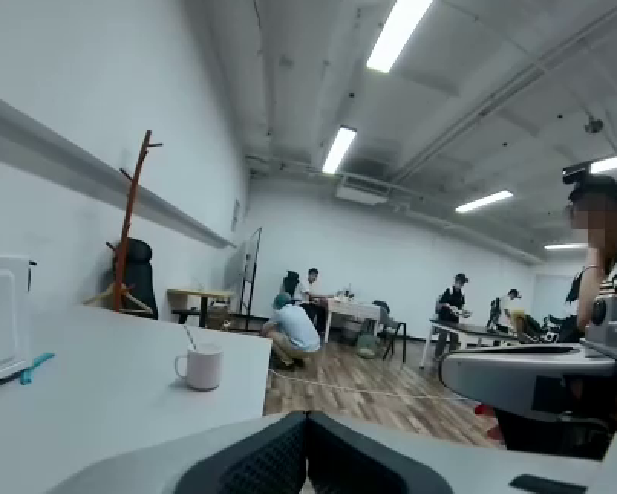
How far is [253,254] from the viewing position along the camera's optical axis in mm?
4213

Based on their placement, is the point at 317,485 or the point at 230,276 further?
the point at 230,276

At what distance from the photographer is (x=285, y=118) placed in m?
3.258

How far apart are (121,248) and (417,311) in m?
5.223

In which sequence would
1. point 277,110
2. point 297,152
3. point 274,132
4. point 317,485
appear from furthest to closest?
point 297,152
point 274,132
point 277,110
point 317,485

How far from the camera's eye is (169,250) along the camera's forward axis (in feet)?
6.810

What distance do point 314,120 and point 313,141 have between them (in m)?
0.522

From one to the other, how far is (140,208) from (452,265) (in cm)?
578.7

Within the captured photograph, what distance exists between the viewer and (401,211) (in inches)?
193.32

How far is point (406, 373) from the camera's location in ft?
8.529

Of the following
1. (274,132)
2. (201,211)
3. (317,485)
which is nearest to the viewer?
(317,485)

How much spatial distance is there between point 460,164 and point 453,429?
400.5 centimetres

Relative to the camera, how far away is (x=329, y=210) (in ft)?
15.923

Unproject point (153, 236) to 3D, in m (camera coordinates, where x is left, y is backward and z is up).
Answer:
(1.313, -1.784, 0.139)

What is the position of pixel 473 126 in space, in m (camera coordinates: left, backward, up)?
(-2.054, -2.538, 1.621)

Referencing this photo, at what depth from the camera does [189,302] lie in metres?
2.629

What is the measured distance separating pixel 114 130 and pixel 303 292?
3667 mm

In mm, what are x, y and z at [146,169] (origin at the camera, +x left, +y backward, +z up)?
(1046, -1347, 557)

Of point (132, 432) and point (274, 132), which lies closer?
point (132, 432)

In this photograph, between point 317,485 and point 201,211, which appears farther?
point 201,211

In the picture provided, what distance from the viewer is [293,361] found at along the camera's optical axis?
2436 millimetres

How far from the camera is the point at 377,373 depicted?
8.216 ft

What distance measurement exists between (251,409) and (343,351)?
3230mm
